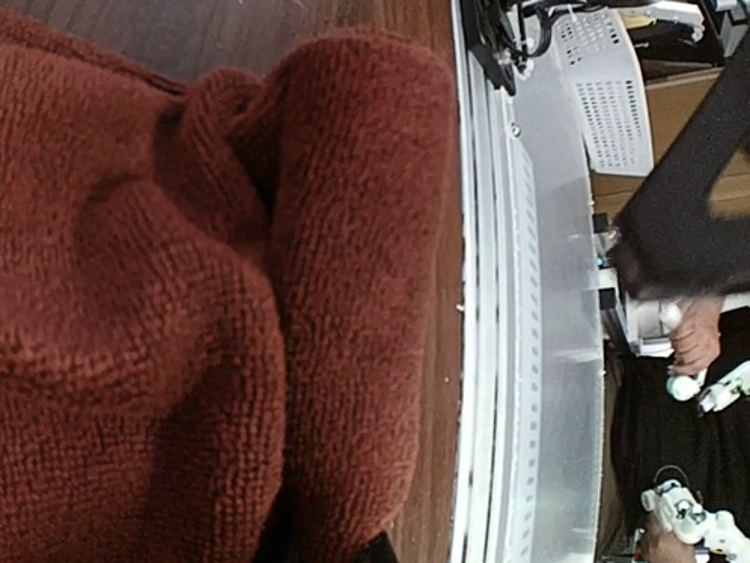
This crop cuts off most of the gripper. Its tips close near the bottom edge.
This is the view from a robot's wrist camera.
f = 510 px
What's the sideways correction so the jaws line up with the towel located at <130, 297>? left by 3 centimeters
